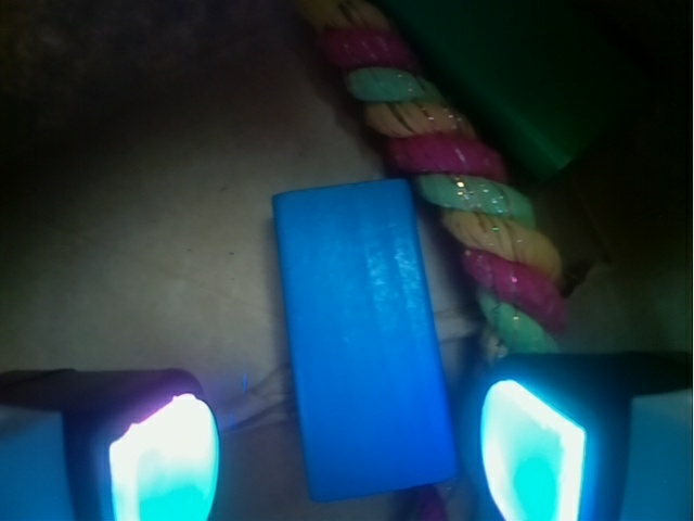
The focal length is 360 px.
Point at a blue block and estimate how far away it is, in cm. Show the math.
Position in the image: (372, 401)
Endpoints: (338, 186), (385, 490)
Span in pixels = √((385 − 338)² + (490 − 186)²) = 308 px
True span ≈ 6.3 cm
Distance from the camera = focal length × true span / span in pixels = 360 × 6.3 / 308 = 7.4 cm
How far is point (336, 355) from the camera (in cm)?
7.2
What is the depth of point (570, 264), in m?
0.092
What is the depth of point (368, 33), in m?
0.081
